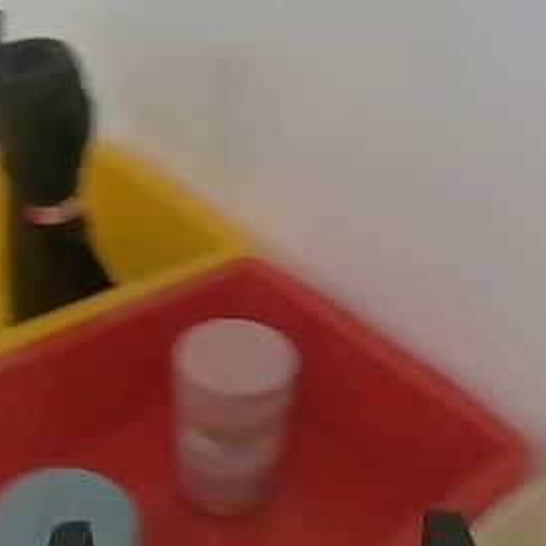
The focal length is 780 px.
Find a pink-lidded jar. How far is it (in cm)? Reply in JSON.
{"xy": [234, 363], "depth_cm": 31.6}
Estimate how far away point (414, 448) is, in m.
0.348
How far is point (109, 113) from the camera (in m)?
0.490
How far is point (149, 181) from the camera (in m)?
0.455
